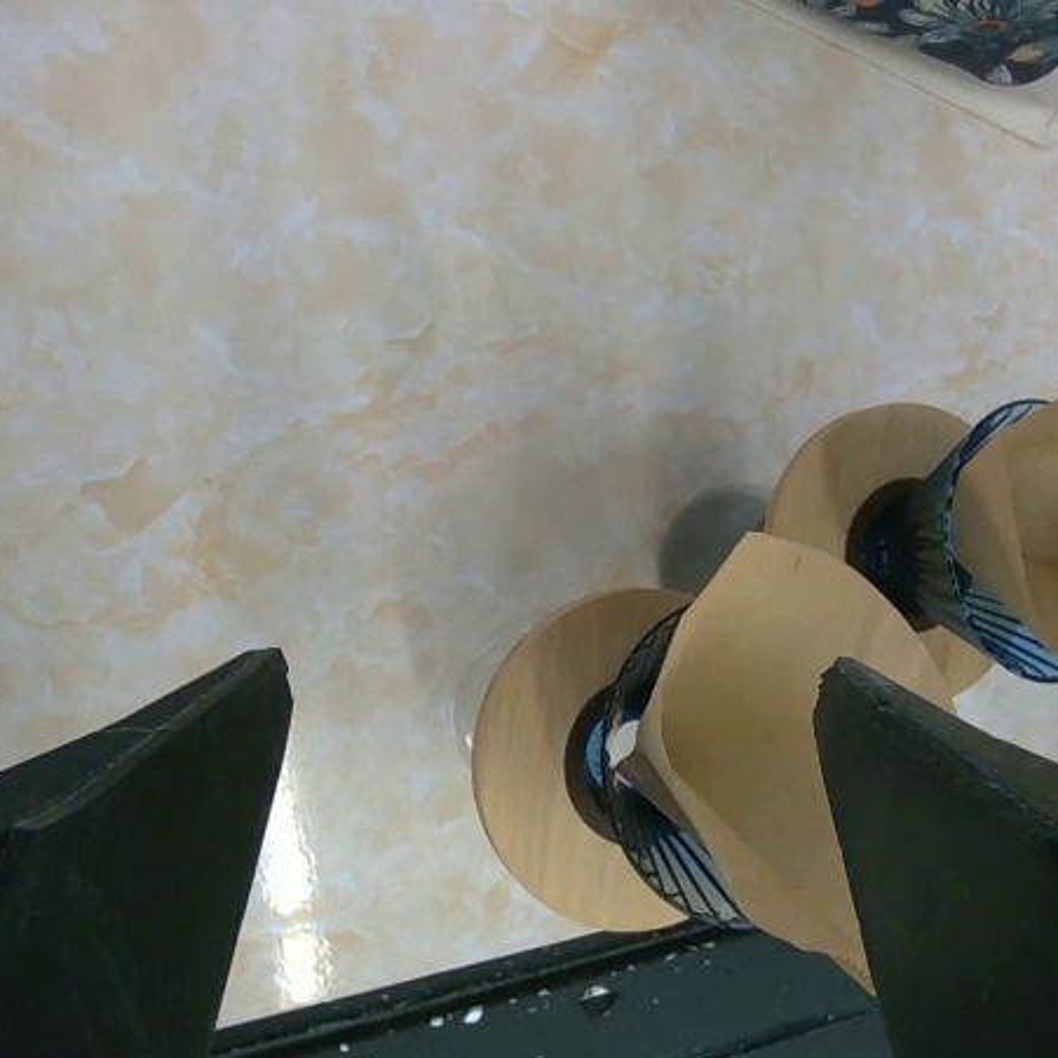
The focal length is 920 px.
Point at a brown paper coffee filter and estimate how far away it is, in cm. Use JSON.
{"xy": [728, 726], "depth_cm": 22.4}
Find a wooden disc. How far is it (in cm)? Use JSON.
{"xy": [873, 446], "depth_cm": 35.2}
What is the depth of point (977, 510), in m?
0.27
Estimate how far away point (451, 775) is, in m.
0.45
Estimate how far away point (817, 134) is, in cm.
51.1
